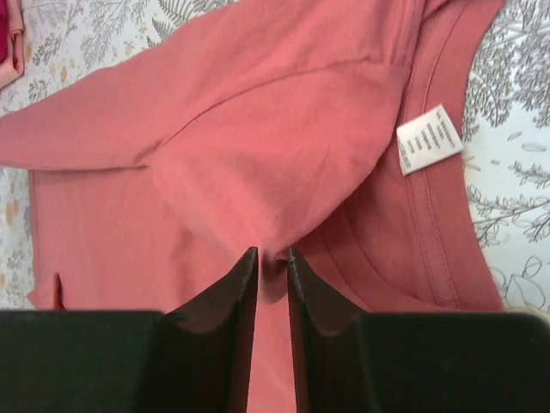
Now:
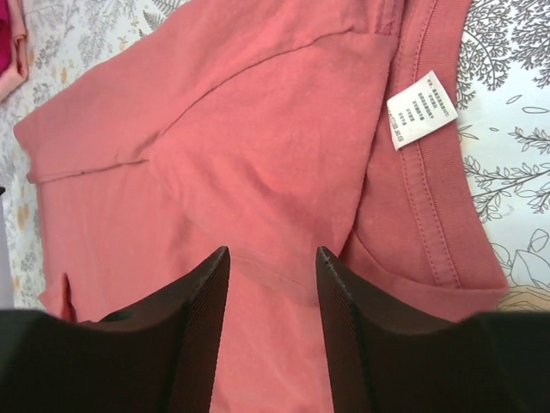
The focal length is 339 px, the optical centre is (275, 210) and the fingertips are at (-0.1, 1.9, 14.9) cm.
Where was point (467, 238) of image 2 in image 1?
[466, 261]
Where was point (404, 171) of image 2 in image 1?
[410, 195]
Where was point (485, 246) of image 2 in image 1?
[483, 269]
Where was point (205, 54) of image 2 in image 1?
[212, 67]
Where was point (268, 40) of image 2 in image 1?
[282, 59]
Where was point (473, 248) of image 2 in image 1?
[472, 270]
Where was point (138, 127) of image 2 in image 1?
[140, 134]
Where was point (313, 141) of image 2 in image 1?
[320, 160]
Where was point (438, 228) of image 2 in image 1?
[440, 250]
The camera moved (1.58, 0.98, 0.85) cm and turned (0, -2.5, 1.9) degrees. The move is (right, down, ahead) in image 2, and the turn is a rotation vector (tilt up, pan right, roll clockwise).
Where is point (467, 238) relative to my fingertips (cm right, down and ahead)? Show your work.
In image 1: (466, 261)
Lens distortion: small
With the camera's turn undone = (466, 261) rotated by (0, 2.5, -1.9) degrees = (488, 256)
Disparity in x = 488 - 467 = 21 px
Pixels from centre = 488 - 275 = 213 px
Depth = (focal length × move right - pixels from centre × move ahead) / disparity = (339 × 1.58 - 213 × 0.85) / 21 = (535.62 - 181.05) / 21 = 354.57 / 21 = 16.9 cm
Right of the camera = (x - centre x) × depth / focal length = (467 - 275) × 16.9 / 339 = 9.6 cm
Down from the camera = (y - centre y) × depth / focal length = (238 - 210) × 16.9 / 339 = 1.4 cm
From the fingertips = (right, down, depth) - fingertips = (9.6, 1.4, 16.9) - (-0.1, 1.9, 14.9) = (9.7, -0.5, 2.0) cm
Would closing now pinch that exact spot? no
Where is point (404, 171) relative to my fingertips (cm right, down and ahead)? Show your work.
In image 1: (410, 195)
Lens distortion: small
With the camera's turn undone = (410, 195) rotated by (0, 2.5, -1.9) degrees = (427, 190)
Disparity in x = 427 - 404 = 23 px
Pixels from centre = 427 - 275 = 152 px
Depth = (focal length × move right - pixels from centre × move ahead) / disparity = (339 × 1.58 - 152 × 0.85) / 23 = (535.62 - 129.2) / 23 = 406.42 / 23 = 17.7 cm
Right of the camera = (x - centre x) × depth / focal length = (404 - 275) × 17.7 / 339 = 6.7 cm
Down from the camera = (y - centre y) × depth / focal length = (171 - 210) × 17.7 / 339 = -2.0 cm
From the fingertips = (right, down, depth) - fingertips = (6.7, -2.0, 17.7) - (-0.1, 1.9, 14.9) = (6.8, -3.9, 2.8) cm
Would closing now pinch that exact spot? no
